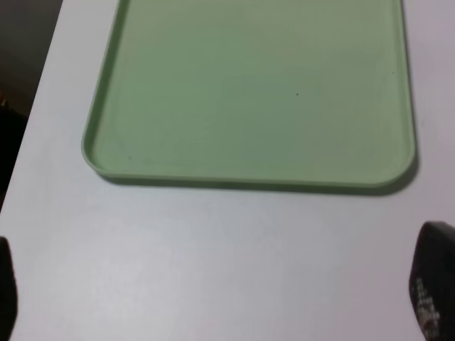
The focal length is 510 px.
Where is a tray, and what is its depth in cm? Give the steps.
Location: (253, 69)
Edge pixels: (103, 64), (406, 64)
Span in the image = 406 - 103 = 303 px
True span ≈ 26.3 cm
Depth = focal length * true span / span in the image = 510 * 26.3 / 303 = 44.3 cm
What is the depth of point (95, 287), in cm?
37.2
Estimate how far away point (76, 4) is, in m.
0.53
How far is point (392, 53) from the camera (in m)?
0.43
